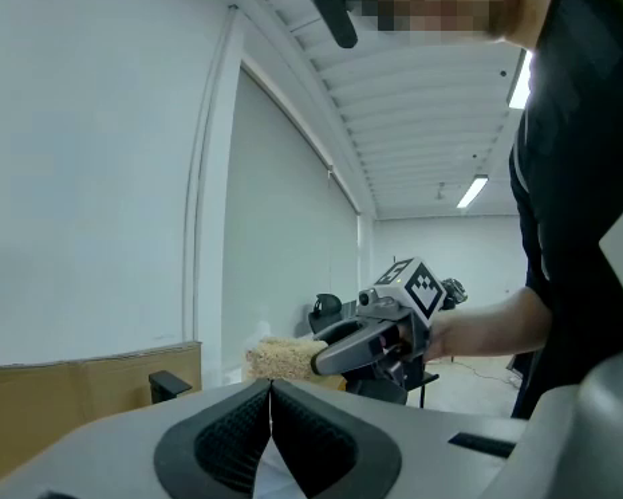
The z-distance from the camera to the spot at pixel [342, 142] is 104 in.
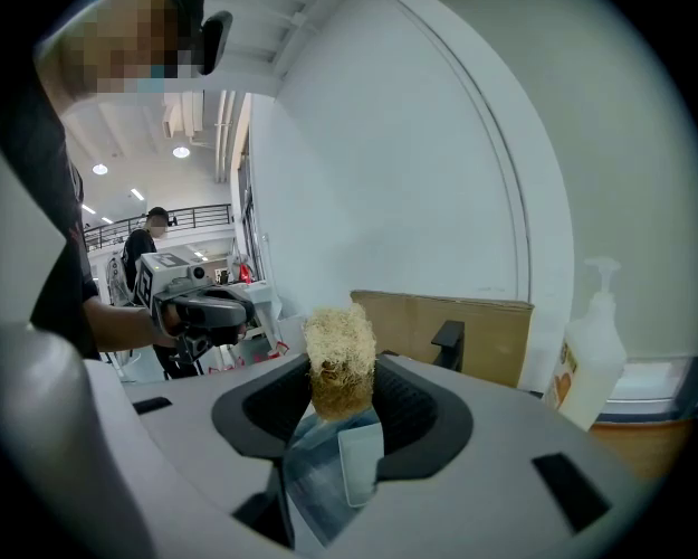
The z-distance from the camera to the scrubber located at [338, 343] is 4 in.
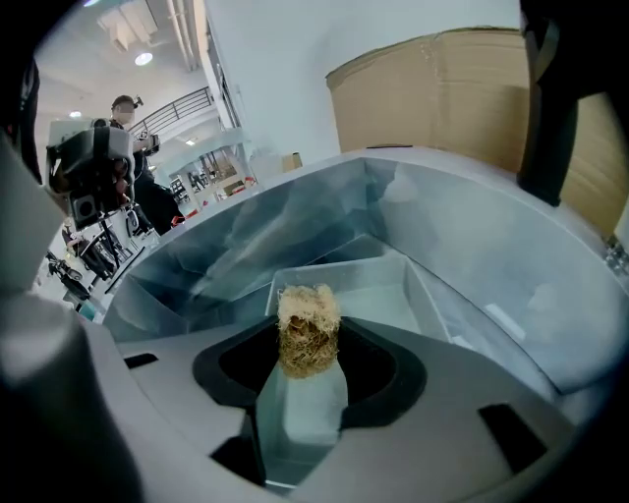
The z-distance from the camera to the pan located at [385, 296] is 6 in.
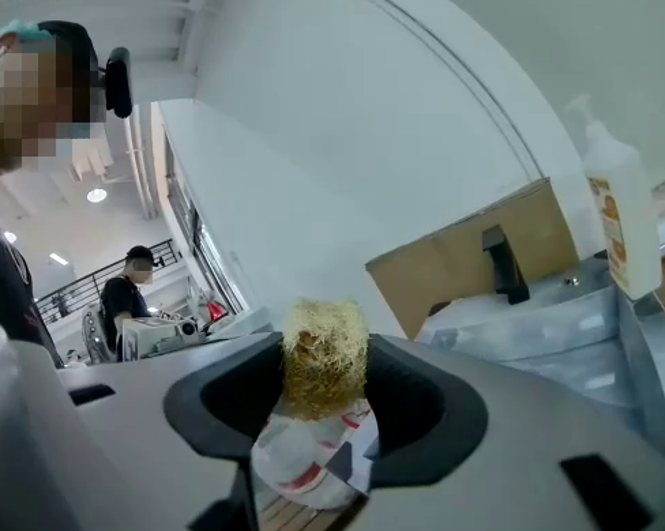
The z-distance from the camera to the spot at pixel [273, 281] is 57 in.
